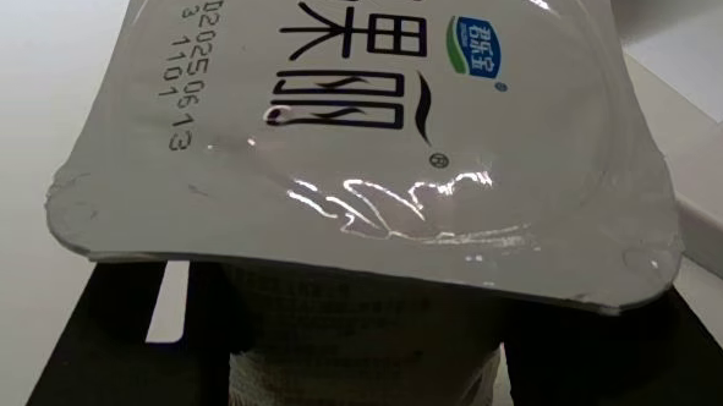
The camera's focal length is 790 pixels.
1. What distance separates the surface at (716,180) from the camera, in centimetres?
17.1 cm
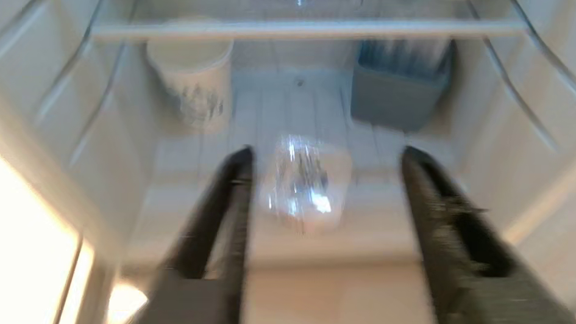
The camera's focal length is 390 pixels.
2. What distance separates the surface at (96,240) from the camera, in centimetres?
31.3 cm
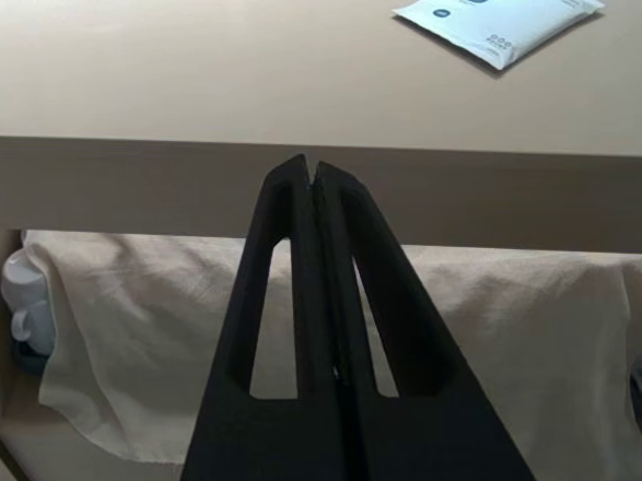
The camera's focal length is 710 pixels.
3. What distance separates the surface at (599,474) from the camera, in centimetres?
82.9 cm
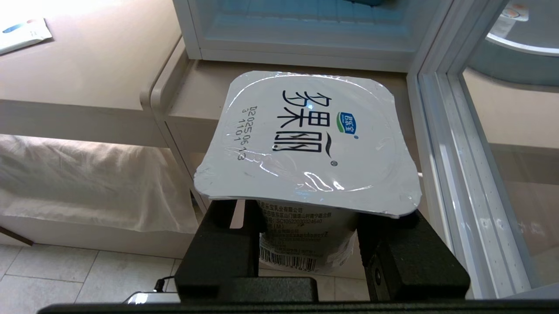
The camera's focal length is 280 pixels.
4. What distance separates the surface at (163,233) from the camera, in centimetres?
88.2 cm
